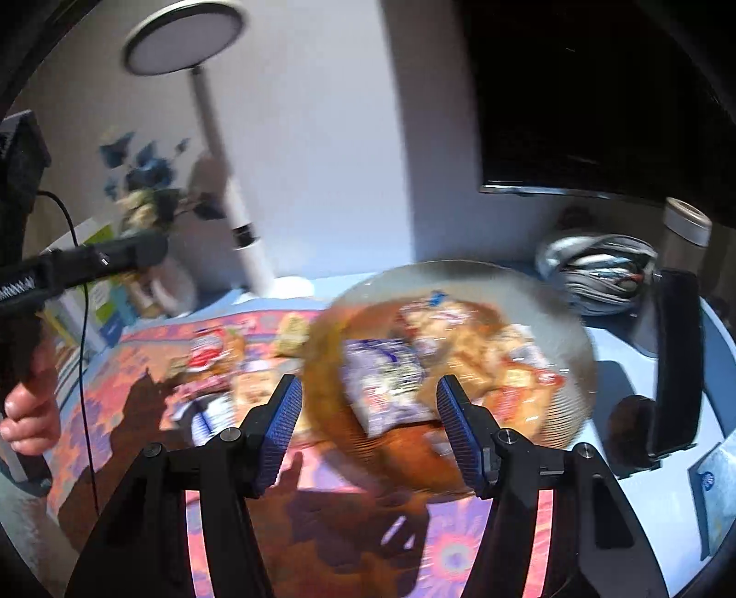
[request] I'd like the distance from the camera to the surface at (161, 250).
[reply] 12.1cm
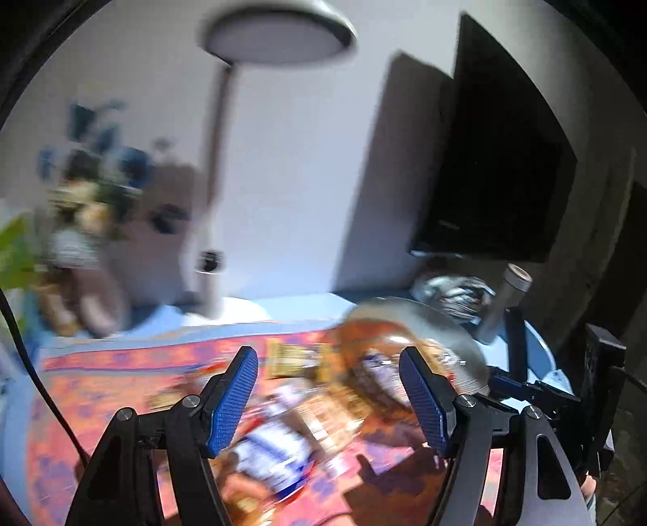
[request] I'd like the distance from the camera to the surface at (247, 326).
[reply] 39.2cm
